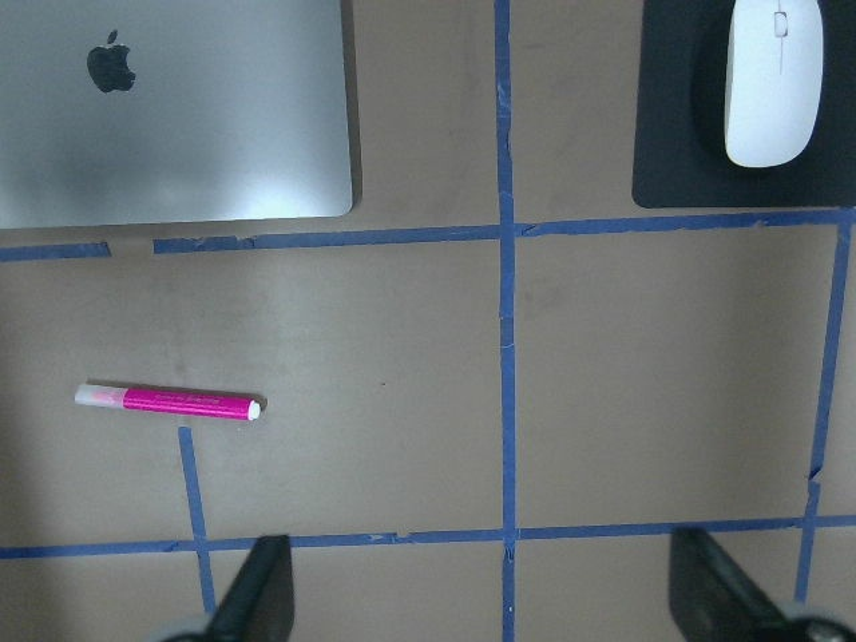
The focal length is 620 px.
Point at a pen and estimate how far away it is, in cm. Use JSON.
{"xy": [170, 401], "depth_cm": 45.2}
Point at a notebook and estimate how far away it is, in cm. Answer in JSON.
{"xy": [173, 121], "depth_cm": 41.0}
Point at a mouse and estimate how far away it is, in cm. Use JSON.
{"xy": [773, 79], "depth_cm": 38.9}
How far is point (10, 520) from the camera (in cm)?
48.6
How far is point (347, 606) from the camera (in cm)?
50.7
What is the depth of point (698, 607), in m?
0.130
